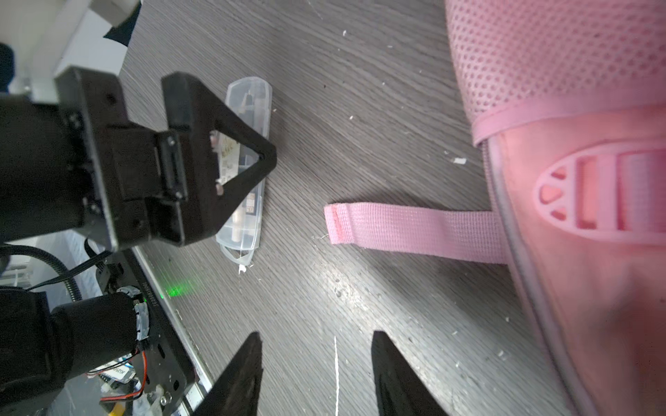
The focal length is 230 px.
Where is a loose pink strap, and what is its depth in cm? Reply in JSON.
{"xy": [415, 231], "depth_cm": 12.9}
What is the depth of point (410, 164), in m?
0.142
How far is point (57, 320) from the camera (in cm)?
20.1
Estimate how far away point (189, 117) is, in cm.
10.4
